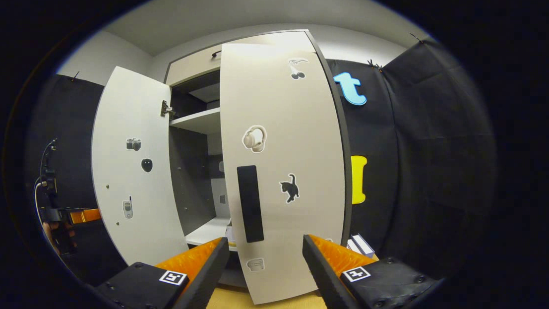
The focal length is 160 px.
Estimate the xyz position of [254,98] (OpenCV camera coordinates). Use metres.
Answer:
(-0.040, -0.134, 0.313)

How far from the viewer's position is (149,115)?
32.6 centimetres

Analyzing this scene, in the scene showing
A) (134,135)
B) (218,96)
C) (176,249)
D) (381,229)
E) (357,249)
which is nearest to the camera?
(134,135)

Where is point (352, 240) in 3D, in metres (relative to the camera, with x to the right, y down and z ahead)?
(0.330, 0.384, 0.503)

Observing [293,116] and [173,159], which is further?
[173,159]

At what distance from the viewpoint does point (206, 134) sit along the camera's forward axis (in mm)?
689

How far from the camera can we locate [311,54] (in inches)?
14.00

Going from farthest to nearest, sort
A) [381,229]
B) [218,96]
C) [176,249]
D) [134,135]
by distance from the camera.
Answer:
[381,229]
[218,96]
[176,249]
[134,135]

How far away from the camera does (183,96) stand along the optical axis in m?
0.49

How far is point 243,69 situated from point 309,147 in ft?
0.81

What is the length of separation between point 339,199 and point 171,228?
46.6cm

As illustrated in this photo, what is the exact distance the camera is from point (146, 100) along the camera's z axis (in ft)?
1.01

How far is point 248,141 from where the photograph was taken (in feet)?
1.00

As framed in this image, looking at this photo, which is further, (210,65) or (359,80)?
(359,80)

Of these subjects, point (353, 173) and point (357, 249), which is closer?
point (357, 249)

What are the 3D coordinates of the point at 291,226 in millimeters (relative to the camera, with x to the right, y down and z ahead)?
(39, 176, 309)

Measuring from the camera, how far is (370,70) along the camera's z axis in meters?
0.86

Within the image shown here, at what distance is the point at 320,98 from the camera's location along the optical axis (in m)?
0.34

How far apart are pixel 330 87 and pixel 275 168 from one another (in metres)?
0.26

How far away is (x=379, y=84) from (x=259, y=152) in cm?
110.5

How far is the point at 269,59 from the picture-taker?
329mm

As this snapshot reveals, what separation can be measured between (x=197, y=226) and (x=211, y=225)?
6.1 cm

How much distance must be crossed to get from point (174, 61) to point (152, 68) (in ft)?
3.54
